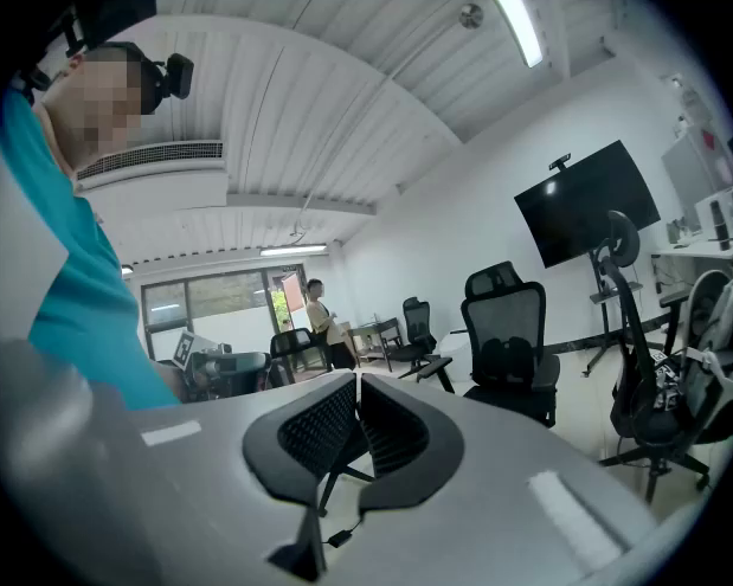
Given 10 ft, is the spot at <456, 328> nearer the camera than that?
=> yes
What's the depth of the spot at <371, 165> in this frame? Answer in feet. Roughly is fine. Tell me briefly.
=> 7 ft.
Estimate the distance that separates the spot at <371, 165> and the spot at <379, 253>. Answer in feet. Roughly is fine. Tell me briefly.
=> Looks like 5 ft.
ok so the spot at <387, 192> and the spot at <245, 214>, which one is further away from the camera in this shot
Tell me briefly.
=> Farther: the spot at <387, 192>
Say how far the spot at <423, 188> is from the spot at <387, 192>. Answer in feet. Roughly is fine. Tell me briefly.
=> 2 ft
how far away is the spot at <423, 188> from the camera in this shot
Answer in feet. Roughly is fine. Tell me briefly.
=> The spot at <423, 188> sits about 8 ft away.
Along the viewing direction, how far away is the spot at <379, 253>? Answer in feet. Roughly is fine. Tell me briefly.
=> It's roughly 11 ft from the lens.
